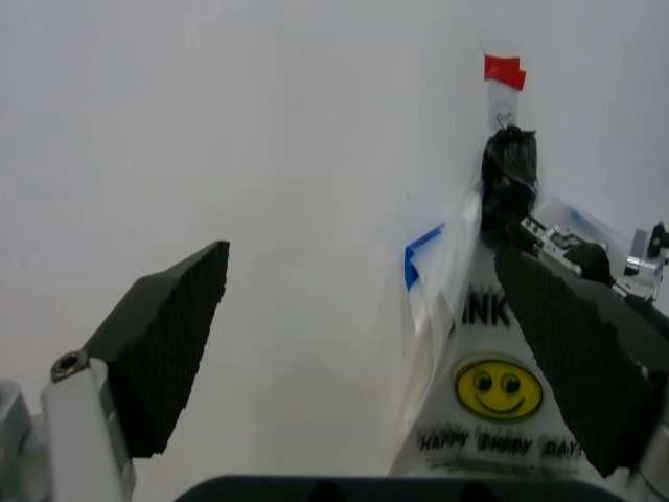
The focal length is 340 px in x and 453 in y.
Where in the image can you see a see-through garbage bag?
(427, 275)

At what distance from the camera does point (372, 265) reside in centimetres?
46.4

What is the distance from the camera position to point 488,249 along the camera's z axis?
464 mm

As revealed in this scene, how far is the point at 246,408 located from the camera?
46.1cm

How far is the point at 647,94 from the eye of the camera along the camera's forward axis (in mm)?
483

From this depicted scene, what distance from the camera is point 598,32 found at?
1.548 feet

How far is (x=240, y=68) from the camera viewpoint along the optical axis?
0.434 m

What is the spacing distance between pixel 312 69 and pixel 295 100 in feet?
0.123

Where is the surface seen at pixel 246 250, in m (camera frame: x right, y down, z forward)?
(-0.114, -0.004, 0.449)

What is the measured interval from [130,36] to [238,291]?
27.6 cm

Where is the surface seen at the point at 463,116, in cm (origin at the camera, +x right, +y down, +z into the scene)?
(17.9, -14.1, 46.3)

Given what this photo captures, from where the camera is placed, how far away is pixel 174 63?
16.80 inches

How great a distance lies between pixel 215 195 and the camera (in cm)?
44.1

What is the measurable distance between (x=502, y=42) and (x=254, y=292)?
422 millimetres

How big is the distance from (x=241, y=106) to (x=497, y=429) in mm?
470
